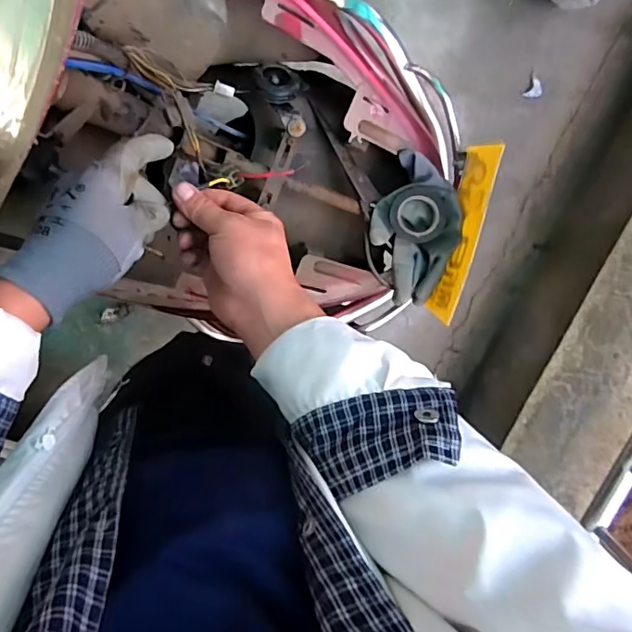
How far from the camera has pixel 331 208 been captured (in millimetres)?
641

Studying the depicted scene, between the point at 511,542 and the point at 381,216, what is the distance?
0.425m

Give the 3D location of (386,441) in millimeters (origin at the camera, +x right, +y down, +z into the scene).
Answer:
(37, 66, 307)

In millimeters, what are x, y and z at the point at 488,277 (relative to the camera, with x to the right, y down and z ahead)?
(377, -97, 1210)

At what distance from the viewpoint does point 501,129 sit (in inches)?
44.99

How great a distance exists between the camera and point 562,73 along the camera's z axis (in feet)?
3.643

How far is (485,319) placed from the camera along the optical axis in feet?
4.066

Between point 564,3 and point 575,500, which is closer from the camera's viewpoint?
point 564,3

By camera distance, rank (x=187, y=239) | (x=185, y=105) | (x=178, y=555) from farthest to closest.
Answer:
1. (x=185, y=105)
2. (x=187, y=239)
3. (x=178, y=555)

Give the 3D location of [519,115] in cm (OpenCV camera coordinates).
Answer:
(43.8, -44.6, 113.7)

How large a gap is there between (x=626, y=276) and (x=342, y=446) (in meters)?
0.944

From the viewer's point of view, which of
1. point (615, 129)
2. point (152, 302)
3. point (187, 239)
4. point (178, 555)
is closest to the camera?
point (178, 555)

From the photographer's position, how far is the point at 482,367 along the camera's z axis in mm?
1254

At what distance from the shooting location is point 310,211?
64.8 cm

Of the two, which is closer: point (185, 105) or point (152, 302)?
point (185, 105)

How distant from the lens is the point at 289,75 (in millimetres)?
540

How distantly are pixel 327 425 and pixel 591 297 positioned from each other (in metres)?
0.915

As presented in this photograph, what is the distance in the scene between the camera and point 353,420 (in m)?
0.325

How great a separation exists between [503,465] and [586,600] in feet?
0.227

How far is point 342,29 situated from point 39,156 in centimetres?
38.1

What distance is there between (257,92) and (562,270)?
886 millimetres

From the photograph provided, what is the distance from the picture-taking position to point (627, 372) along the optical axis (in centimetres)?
110.6

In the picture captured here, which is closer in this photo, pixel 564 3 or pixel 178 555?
pixel 178 555
